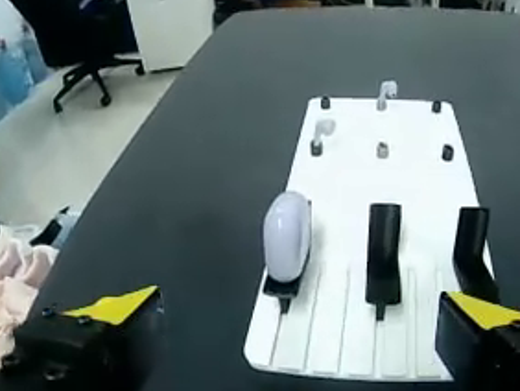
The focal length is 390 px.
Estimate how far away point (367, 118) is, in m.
0.40
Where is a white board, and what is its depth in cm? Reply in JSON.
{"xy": [334, 336], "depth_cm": 21.7}
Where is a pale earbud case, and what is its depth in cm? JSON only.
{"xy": [288, 233], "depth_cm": 22.1}
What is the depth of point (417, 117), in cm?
39.6
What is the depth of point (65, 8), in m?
1.67
